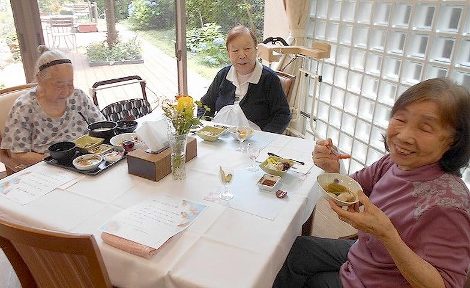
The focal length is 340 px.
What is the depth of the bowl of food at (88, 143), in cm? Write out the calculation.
Endpoints: (72, 142), (104, 139)
Real span ~ 15.6 cm
Span in pixels = sqrt((104 - 72)**2 + (142 - 139)**2) = 32 px
Depth = focal length * real span / span in pixels = 340 * 15.6 / 32 = 165.8 cm
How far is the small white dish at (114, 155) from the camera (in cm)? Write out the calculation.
Endpoints: (104, 160), (124, 151)
Real span ~ 9.8 cm
Span in pixels = sqrt((124 - 104)**2 + (160 - 151)**2) = 22 px
Depth = focal length * real span / span in pixels = 340 * 9.8 / 22 = 151.5 cm
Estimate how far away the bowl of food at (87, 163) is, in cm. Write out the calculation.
Endpoints: (72, 164), (103, 159)
Real span ~ 13.9 cm
Span in pixels = sqrt((103 - 72)**2 + (164 - 159)**2) = 31 px
Depth = focal length * real span / span in pixels = 340 * 13.9 / 31 = 152.5 cm
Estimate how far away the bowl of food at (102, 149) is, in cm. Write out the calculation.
Endpoints: (88, 151), (113, 146)
Real span ~ 12.6 cm
Span in pixels = sqrt((113 - 88)**2 + (151 - 146)**2) = 25 px
Depth = focal length * real span / span in pixels = 340 * 12.6 / 25 = 171.4 cm
